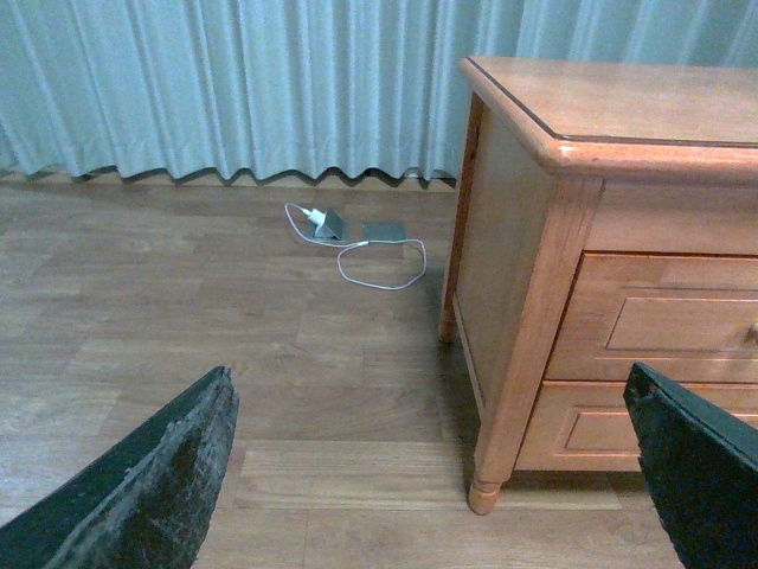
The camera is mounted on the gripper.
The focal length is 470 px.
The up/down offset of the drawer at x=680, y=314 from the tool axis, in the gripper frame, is 0.165 m down.
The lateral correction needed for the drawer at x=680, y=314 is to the right.
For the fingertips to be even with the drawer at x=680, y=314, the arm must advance 0.285 m.
